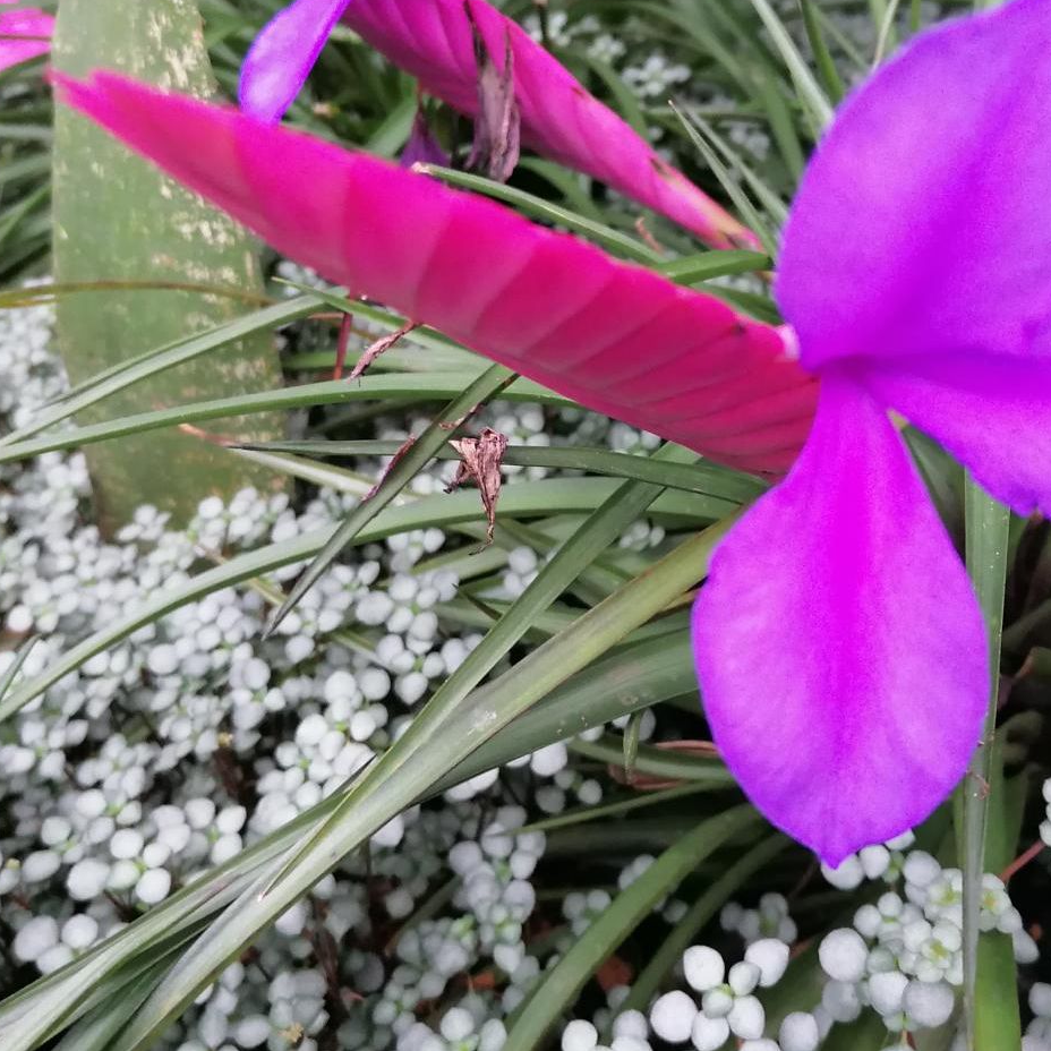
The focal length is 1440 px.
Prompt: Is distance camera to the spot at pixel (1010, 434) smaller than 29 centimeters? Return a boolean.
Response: true

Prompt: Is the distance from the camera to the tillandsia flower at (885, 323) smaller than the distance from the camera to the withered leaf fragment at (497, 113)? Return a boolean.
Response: true

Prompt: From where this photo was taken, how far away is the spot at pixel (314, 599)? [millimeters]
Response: 238 millimeters

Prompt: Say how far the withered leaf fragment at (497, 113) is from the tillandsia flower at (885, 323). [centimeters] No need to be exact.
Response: 9 centimeters

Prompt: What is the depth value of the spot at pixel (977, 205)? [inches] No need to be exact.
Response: 5 inches

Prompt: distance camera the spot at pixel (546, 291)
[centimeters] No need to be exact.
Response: 11 centimeters

